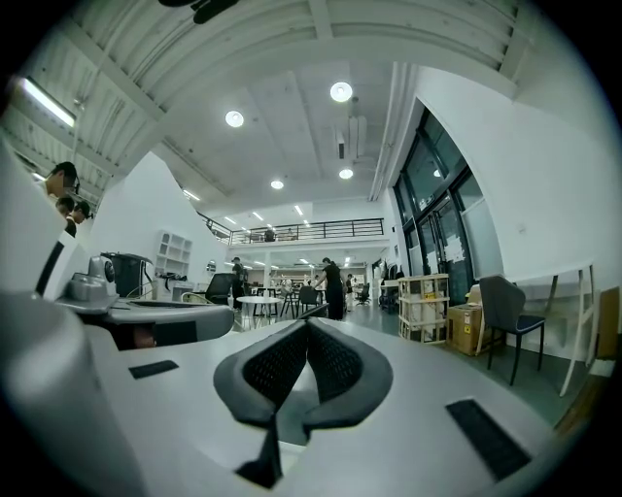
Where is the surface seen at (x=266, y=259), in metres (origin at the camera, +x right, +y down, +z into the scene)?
(-1.851, 0.622, 6.197)

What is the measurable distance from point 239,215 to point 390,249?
746.2 centimetres

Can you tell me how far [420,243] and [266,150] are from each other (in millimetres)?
5832

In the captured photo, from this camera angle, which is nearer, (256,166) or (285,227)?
(256,166)

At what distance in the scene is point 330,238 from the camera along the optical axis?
5.78 metres

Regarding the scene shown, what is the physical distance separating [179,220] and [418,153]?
21.572 feet

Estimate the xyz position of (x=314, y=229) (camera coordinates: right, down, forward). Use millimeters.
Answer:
(215, -694, 6384)

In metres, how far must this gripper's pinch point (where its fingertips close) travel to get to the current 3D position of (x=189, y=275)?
4.56

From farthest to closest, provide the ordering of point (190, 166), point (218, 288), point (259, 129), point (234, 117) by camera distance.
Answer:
point (190, 166)
point (259, 129)
point (234, 117)
point (218, 288)

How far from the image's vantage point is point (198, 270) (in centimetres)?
360.0

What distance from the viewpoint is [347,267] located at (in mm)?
6886

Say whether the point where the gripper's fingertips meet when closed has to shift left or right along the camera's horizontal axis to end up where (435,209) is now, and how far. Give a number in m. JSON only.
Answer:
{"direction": "right", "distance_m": 2.885}

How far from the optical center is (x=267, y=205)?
6725 mm

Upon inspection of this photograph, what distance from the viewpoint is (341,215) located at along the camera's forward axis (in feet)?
20.41

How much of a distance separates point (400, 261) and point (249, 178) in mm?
6865

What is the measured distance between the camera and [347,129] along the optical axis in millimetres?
3549

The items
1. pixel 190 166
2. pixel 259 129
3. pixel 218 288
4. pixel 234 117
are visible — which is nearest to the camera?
pixel 218 288

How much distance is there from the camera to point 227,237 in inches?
284.15

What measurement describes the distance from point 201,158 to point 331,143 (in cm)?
515.3

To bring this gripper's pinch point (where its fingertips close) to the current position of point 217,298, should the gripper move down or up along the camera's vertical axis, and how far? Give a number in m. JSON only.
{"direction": "down", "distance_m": 0.625}

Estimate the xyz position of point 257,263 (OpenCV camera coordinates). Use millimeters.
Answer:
(-2542, 885, 6854)

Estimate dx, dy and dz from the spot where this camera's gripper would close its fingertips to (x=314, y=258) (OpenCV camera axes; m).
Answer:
(0.236, 0.572, 6.697)

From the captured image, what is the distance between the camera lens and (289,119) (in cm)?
361.9

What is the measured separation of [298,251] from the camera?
6.08 metres

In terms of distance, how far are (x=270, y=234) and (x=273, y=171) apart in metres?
2.82

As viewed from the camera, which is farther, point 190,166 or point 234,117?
point 190,166

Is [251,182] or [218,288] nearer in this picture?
[218,288]
